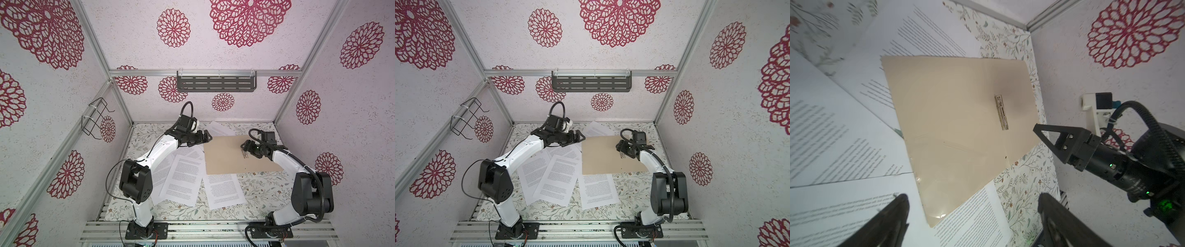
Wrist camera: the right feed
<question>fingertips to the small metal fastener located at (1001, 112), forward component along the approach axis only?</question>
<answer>0.323 metres</answer>
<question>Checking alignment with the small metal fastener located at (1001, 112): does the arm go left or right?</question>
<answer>Right</answer>
